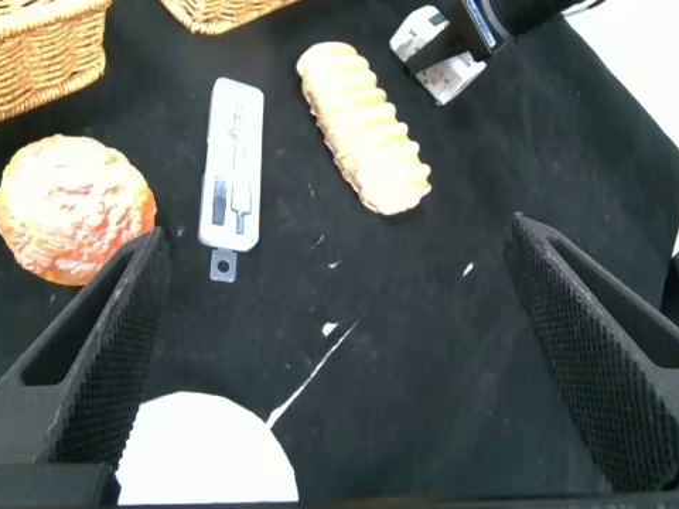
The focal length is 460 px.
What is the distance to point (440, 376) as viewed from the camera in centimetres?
31.9

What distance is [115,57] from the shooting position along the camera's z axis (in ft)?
0.953

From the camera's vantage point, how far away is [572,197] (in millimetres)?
497

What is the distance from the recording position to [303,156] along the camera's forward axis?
1.108 feet

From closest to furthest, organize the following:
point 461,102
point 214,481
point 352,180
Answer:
1. point 214,481
2. point 352,180
3. point 461,102

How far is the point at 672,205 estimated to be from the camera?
0.604m

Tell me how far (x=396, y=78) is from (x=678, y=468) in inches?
16.06

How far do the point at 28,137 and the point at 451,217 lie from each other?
30.8cm

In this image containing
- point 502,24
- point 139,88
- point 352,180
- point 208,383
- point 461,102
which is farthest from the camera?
point 461,102

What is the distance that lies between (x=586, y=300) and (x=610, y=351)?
0.011m

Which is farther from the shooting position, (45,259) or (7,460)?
(45,259)

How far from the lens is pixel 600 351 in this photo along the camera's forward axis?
8.9 cm

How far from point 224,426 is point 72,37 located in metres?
0.221

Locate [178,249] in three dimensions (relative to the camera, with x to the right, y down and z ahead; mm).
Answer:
(-95, -3, 262)

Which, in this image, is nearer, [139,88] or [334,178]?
[139,88]

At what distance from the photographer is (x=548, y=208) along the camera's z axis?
46.7 cm

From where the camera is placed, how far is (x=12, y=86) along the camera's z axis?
0.228 meters

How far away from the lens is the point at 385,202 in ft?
1.095

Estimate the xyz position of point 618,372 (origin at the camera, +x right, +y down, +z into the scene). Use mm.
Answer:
(49, 21, 84)

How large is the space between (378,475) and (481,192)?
263 mm

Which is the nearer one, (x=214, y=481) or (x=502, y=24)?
(x=214, y=481)

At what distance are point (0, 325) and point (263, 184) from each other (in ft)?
0.570

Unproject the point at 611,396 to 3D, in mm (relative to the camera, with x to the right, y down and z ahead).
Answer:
(49, 26, 86)
